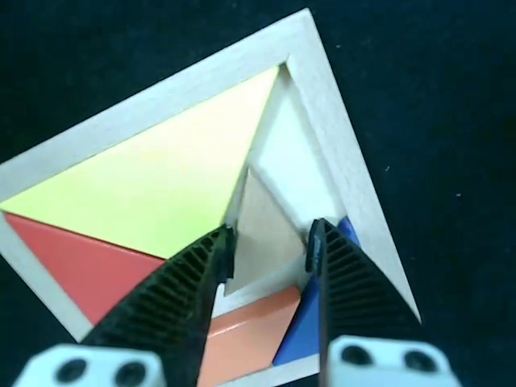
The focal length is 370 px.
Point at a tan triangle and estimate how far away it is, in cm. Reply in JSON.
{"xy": [269, 242], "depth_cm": 13.1}
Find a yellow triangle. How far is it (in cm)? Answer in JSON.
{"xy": [155, 191], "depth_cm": 12.2}
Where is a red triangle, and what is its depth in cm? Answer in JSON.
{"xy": [97, 272], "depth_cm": 13.5}
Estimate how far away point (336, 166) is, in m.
0.119
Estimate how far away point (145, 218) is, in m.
0.127
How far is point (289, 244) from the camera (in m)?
0.132
